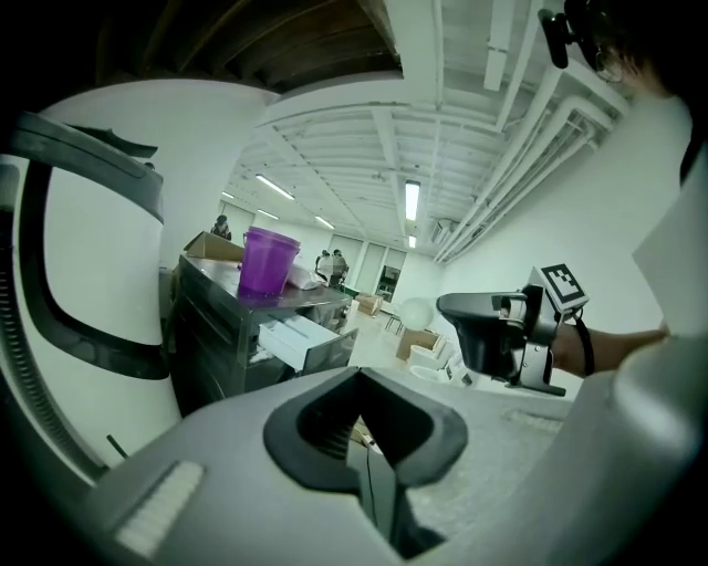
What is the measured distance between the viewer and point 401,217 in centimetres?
334.9

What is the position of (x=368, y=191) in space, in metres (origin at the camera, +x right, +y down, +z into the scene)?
(0.269, -1.879, 3.115)

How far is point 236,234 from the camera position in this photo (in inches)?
165.31

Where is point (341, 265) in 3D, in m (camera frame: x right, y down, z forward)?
(-0.367, -0.480, 4.245)

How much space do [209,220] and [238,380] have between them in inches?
62.92

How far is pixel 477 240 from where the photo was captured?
2619 mm

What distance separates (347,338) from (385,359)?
2528 mm

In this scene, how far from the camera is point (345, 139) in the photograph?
180.7cm

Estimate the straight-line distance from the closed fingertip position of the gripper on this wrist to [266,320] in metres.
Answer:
0.321

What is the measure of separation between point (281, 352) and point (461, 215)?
3418 millimetres

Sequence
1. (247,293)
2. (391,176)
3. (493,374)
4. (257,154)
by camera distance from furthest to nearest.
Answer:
(257,154)
(391,176)
(247,293)
(493,374)

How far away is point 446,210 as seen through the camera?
2.720 meters

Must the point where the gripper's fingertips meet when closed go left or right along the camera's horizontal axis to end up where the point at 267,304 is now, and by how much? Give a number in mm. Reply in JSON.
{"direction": "left", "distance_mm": 212}

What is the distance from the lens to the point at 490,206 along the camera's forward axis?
155.7 cm

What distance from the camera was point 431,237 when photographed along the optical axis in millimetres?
4008

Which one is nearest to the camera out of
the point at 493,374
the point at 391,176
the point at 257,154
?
the point at 493,374

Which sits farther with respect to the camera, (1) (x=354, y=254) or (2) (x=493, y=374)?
(1) (x=354, y=254)

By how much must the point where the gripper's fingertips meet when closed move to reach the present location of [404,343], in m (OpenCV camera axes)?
(0.848, 0.983, 2.678)

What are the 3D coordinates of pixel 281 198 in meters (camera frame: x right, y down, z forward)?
(-2.054, -2.397, 4.117)

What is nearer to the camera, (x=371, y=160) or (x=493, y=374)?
(x=493, y=374)

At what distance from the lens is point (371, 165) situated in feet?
7.273

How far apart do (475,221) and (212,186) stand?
10.501ft

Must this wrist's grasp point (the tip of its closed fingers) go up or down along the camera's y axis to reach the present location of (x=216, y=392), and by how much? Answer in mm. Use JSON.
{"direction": "down", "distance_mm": 264}

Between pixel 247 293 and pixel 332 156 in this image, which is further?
pixel 332 156

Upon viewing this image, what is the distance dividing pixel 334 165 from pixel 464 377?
3.449 m

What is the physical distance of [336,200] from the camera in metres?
3.845

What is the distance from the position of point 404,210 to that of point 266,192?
3627mm
